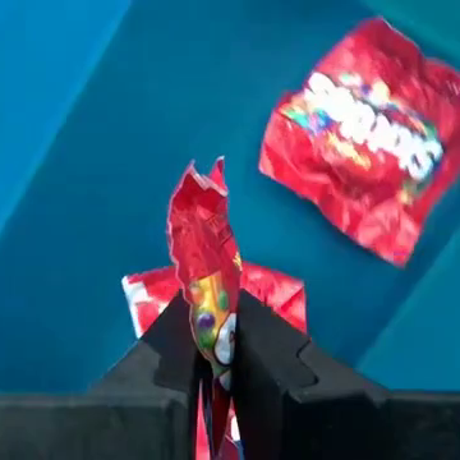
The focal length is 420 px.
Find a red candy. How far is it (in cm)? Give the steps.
Pixel: (377, 134)
Endpoints: (322, 212), (428, 58)
Apparent span = √((428 − 322)² + (212 − 58)²) = 187 px
True span ≈ 6.9 cm
Depth = focal length × true span ÷ apparent span = 420 × 6.9 ÷ 187 = 15.5 cm
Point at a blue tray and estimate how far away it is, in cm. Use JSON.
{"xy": [96, 91], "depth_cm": 18.0}
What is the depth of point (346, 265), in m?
0.171
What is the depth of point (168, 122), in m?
0.177
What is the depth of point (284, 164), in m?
0.158
